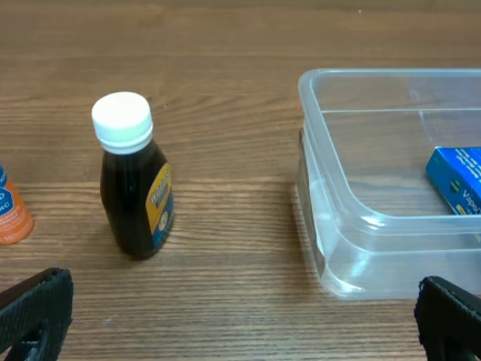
How far am I from the white cap at (122,120), measured at the fingertips? 0.117 meters.
Report the distance the container at (383,229) lies ahead of the fingertips along the gripper's heading. 0.064 meters.
Say whether the arm needs to shift left or right to align with the container at (383,229). Right.
